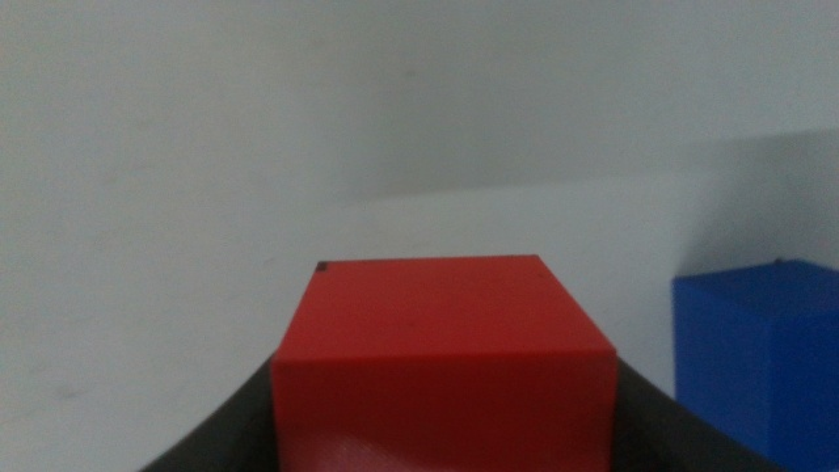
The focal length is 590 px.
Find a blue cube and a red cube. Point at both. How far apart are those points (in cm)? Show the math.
Blue cube: pixel (755, 314), depth ≈ 16.9 cm
Red cube: pixel (443, 362), depth ≈ 9.6 cm
Difference in the image plane ≈ 9.1 cm
Depth difference = 16.9 − 9.6 = 7.3 cm
Straight-line distance = √(difference in the image plane² + depth difference²) = √(9.1² + 7.3²) = 11.7 cm
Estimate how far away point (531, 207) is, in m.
0.199
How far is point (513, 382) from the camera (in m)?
0.098
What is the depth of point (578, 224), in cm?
20.1
